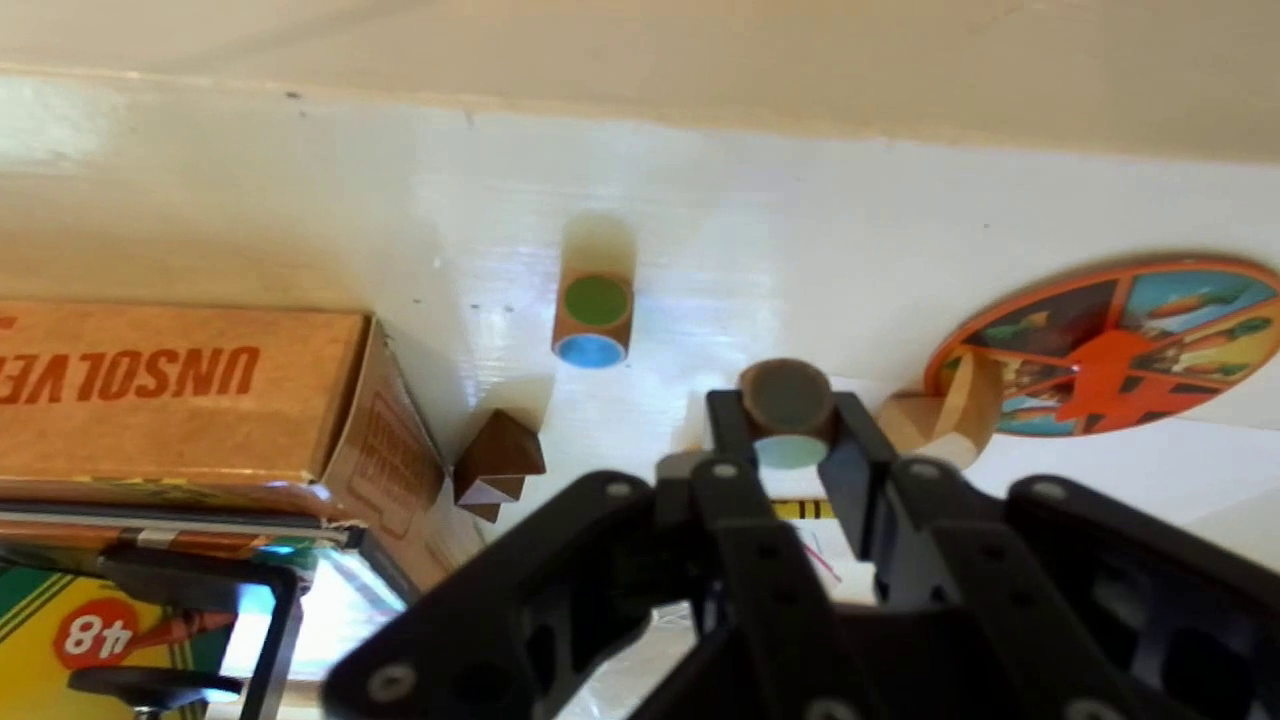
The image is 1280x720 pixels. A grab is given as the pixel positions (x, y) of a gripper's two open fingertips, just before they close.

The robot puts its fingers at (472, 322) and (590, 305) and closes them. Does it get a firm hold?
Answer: No

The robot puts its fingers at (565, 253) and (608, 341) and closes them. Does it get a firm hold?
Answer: Yes

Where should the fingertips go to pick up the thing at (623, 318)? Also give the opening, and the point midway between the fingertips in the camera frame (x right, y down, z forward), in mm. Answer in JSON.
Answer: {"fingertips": [[515, 295], [671, 309]], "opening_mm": 42, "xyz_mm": [-14, -16, 195]}

